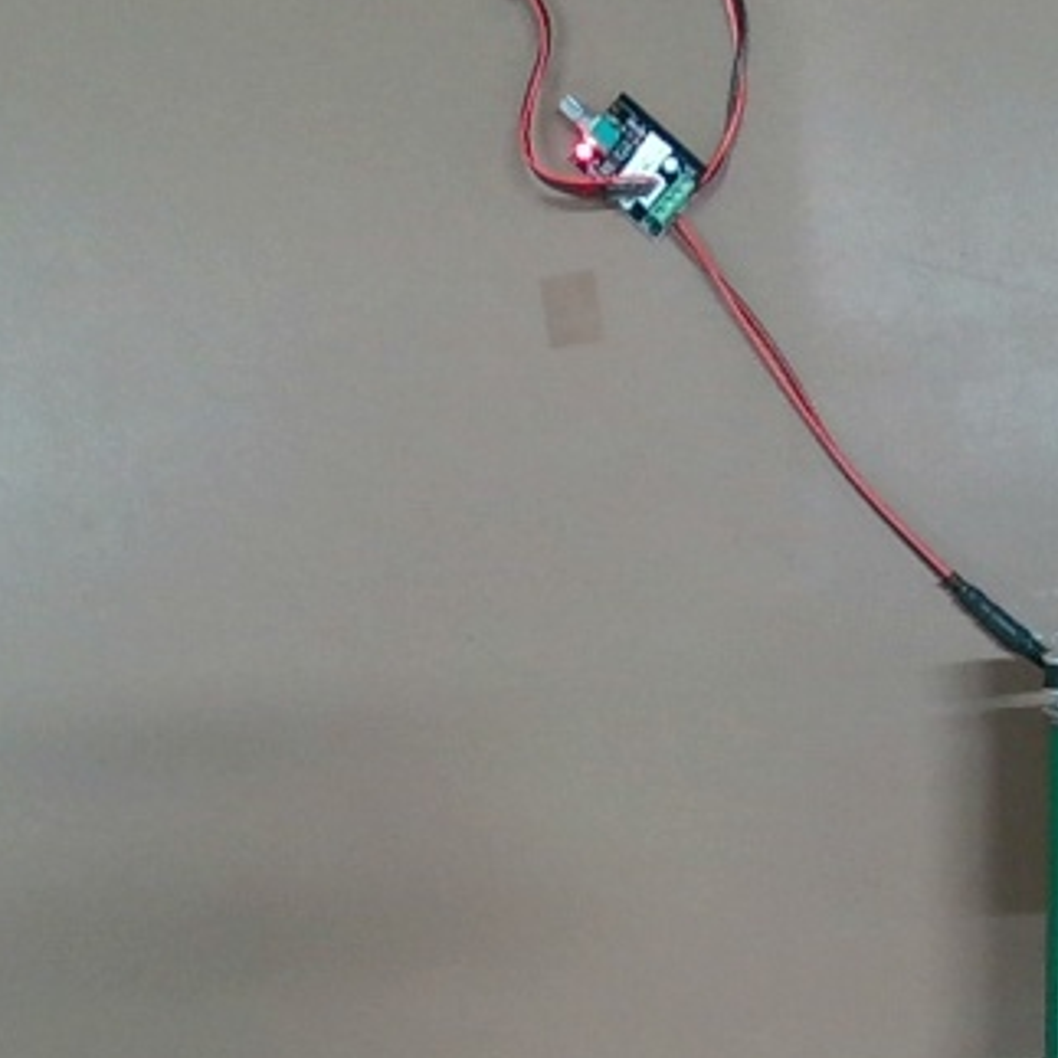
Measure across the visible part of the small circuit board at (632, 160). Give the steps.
Physical size ~ 6.5 cm
Opposite edges: (564, 100), (682, 204)
Apparent size = sqrt((682 - 564)**2 + (204 - 100)**2) = 157 px
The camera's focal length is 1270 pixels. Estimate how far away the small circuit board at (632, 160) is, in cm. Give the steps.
Depth = focal length * physical size / apparent size = 1270 * 6.5 / 157 = 52.6 cm
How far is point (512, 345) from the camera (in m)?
0.547
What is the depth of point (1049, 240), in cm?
52.9
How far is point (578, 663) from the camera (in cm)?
57.0
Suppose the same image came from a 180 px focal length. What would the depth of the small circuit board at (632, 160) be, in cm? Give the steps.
Depth = focal length * physical size / apparent size = 180 * 6.5 / 157 = 7.5 cm
